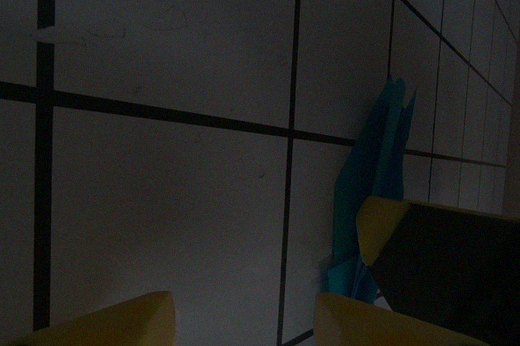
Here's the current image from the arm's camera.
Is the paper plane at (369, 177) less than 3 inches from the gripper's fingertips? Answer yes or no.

No

